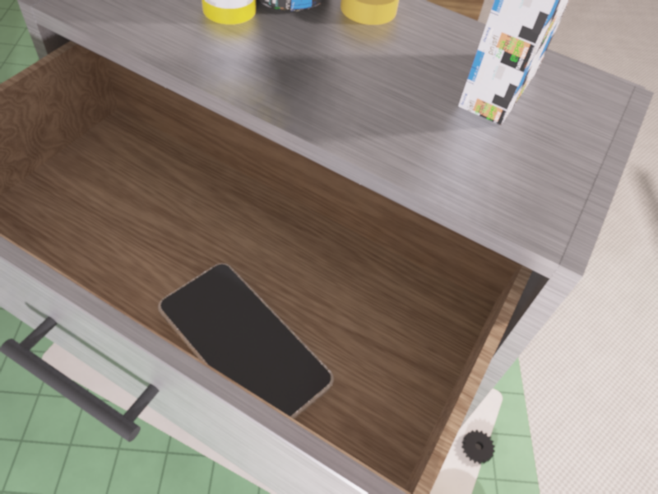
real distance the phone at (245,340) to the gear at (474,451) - 39.7 centimeters
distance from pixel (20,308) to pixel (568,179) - 41.7 centimeters
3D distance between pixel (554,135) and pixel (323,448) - 30.0 centimeters
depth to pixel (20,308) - 42.7 centimeters
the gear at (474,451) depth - 70.9 centimeters
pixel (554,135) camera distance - 44.7 centimeters
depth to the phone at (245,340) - 45.5 centimeters
